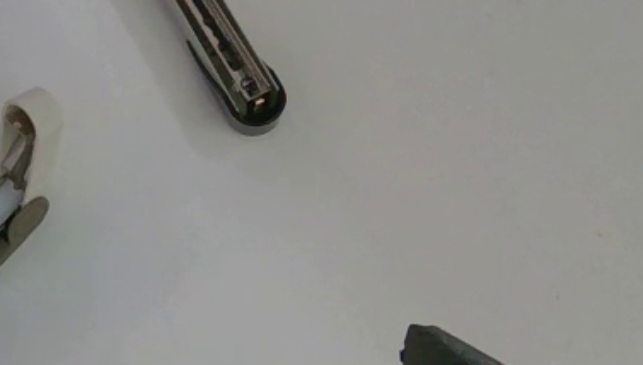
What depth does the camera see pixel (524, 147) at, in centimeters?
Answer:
Estimated at 38.5 cm.
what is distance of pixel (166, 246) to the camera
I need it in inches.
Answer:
Roughly 13.8 in.
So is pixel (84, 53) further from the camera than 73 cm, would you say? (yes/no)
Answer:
No
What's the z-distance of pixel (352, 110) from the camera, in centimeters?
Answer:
The depth is 38.2 cm.
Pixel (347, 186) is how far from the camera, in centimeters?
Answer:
About 36.9 cm.
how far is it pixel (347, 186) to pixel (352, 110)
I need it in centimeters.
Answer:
My estimate is 4.0 cm.
